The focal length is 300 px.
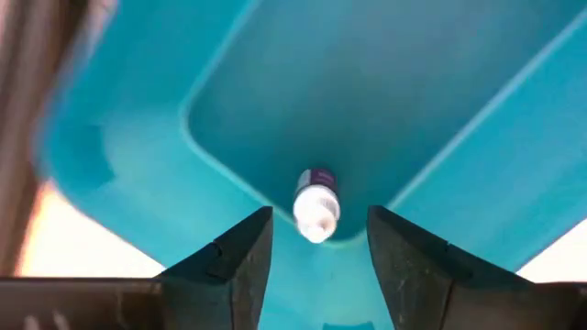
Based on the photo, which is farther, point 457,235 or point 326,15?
point 457,235

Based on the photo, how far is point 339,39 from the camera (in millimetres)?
129

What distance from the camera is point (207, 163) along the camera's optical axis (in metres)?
0.150

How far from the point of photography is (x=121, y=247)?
0.555 ft

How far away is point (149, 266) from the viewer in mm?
172

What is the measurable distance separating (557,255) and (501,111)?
0.084 metres

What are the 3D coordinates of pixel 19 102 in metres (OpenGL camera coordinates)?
(-0.131, 0.031, -0.139)

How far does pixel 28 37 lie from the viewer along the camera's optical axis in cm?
12.9

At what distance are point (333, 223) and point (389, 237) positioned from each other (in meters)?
0.030

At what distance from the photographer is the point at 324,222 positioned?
4.45 inches

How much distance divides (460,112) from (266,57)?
0.300 feet

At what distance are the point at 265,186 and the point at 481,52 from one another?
11.5cm

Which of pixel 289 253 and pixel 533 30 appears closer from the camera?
pixel 533 30

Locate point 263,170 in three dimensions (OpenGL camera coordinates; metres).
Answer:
(-0.016, -0.001, -0.150)

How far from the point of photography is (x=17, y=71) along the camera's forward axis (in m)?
0.135

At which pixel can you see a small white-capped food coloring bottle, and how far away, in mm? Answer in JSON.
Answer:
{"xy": [316, 206], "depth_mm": 113}

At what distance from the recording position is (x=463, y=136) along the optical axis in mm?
137
